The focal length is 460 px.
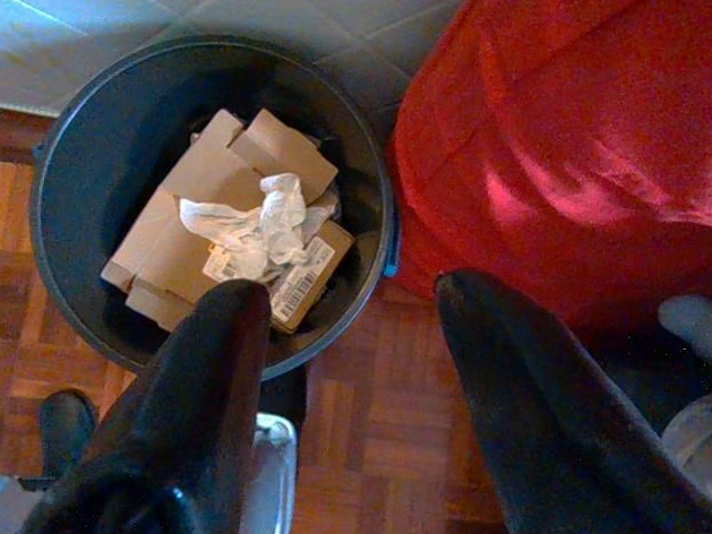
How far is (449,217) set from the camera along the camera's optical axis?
1.142 ft

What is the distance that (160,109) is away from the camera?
0.431m

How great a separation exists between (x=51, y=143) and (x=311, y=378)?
43.1 cm

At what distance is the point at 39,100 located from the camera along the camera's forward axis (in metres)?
0.604

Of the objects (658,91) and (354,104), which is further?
(354,104)

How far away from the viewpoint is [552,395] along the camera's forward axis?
62mm

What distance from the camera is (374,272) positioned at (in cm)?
38.6

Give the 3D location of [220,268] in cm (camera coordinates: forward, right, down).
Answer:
(52.9, -15.9, 0.2)

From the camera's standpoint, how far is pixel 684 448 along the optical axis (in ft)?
1.387

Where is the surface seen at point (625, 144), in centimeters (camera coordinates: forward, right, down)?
(18.1, 10.7, -4.9)

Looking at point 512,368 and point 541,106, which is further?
point 541,106

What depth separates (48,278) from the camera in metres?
0.370

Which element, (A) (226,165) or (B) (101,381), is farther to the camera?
(B) (101,381)

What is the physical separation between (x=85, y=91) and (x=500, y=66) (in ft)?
1.085

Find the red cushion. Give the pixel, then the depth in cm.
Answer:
[562,155], 20.8 cm

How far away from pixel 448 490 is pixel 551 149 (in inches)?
23.04

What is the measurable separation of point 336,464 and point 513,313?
63.9 cm

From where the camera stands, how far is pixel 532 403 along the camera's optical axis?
0.065 meters
